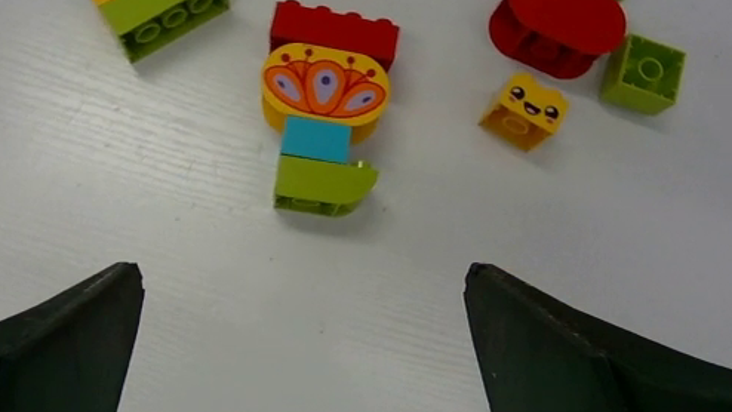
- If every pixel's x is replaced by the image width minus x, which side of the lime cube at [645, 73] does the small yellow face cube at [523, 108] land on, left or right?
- Right
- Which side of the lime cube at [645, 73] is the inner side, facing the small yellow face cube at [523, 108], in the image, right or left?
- Left
